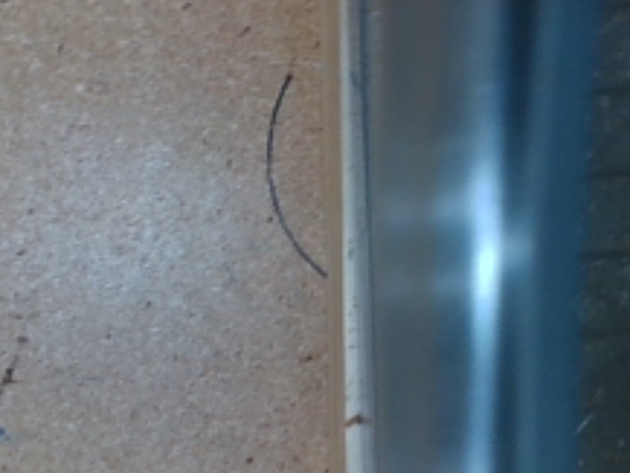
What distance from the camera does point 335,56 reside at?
1.038ft

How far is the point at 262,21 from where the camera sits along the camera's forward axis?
31.2 cm

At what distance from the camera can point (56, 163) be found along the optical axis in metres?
0.315

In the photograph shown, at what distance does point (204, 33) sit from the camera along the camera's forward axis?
311 millimetres

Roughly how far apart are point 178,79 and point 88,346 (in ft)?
0.334

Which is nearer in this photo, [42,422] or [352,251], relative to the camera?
[352,251]

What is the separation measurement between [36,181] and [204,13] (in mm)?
83

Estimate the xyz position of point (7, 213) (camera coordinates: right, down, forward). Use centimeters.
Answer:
(-10.7, -0.8, 31.7)

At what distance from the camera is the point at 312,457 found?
34.4 cm

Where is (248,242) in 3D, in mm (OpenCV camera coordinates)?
(-24, 2, 327)

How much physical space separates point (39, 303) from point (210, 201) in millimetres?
70

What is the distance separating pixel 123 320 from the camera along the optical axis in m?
0.328

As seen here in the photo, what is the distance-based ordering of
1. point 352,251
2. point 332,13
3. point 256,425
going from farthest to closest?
point 256,425 > point 332,13 > point 352,251

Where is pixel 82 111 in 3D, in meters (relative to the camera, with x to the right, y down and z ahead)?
(-0.080, -0.043, 0.312)

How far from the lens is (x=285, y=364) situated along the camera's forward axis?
1.105 feet

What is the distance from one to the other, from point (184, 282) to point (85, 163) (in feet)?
0.179

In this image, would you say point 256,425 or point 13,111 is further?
point 256,425

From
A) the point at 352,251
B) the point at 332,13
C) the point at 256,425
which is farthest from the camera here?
the point at 256,425

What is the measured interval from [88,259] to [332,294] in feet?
0.290

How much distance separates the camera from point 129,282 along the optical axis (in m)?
0.325

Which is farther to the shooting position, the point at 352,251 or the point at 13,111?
the point at 13,111

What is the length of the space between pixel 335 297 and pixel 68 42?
129mm

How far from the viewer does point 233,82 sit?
0.315m
